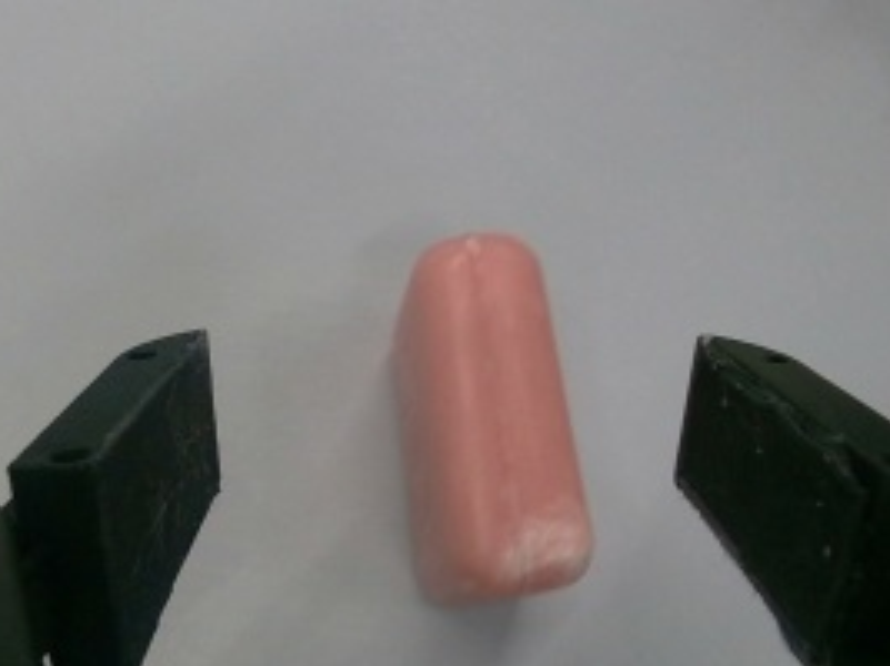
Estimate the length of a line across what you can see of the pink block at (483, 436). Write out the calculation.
True size ~ 7.4 cm
Edge pixels: (451, 242), (510, 593)
Size in pixels = sqrt((510 - 451)**2 + (593 - 242)**2) = 356 px
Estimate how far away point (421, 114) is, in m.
0.232
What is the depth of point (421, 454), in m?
0.164
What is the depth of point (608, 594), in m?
0.189
